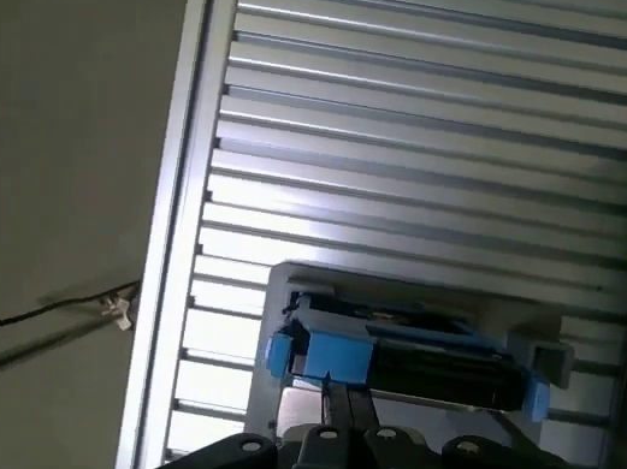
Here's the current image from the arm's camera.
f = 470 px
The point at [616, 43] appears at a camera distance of 348 mm.
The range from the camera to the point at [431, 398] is 193 mm.
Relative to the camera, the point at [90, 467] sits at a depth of 1153 mm.
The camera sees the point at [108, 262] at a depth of 1144 mm.
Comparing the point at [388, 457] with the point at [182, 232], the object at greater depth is the point at [182, 232].
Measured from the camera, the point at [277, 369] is 188 mm away.
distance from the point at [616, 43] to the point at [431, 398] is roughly 311 mm
